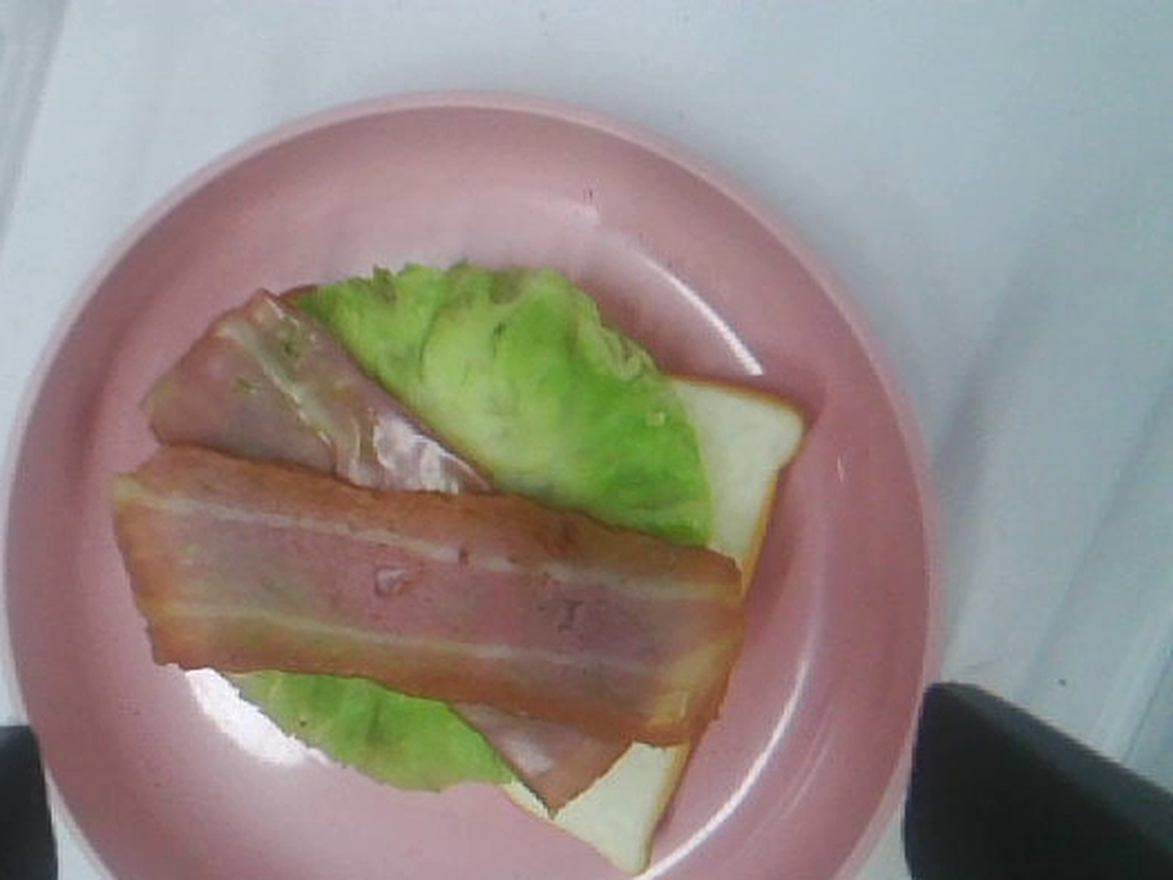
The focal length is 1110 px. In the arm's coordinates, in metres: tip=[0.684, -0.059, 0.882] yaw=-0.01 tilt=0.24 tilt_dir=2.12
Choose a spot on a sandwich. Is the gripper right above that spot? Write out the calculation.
Sandwich: at (430, 508)
Going straight down, the gripper lands at: (514, 558)
Gap right in the image ~ -0.018 m
Gap up in the image ~ 0.010 m
Image right, in the arm's axes = (cos(yaw), sin(yaw)) = (cos(-0.01), sin(-0.01)) = (1.000, -0.010)
Image up, in the arm's axes = (-sin(yaw), cos(yaw)) = (0.010, 1.000)
Move = gap right * image right + gap up * image up = -0.018 * (1.000, -0.010) + 0.010 * (0.010, 1.000) = (-0.018, 0.010) m
Target = tip + move = (0.684, -0.059) + (-0.018, 0.010) = (0.666, -0.049) m
Length of the move = sqrt((-0.018)**2 + 0.010**2) = 0.021 m
Lined up (within 0.02 m)? 0.021 >= 0.02, so no
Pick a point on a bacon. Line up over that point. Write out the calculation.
Bacon: at (515, 604)
Going straight down, the gripper lands at: (514, 558)
Gap right in the image ~ 0.001 m
Gap up in the image ~ -0.009 m
Image right, in the arm's axes = (cos(yaw), sin(yaw)) = (cos(-0.01), sin(-0.01)) = (1.000, -0.010)
Image up, in the arm's axes = (-sin(yaw), cos(yaw)) = (0.010, 1.000)
Move = gap right * image right + gap up * image up = 0.001 * (1.000, -0.010) + (-0.009) * (0.010, 1.000) = (0.001, -0.009) m
Target = tip + move = (0.684, -0.059) + (0.001, -0.009) = (0.685, -0.068) m
Length of the move = sqrt(0.001**2 + (-0.009)**2) = 0.009 m
Lined up before moving (within 0.02 m)? 0.009 < 0.02, so yes
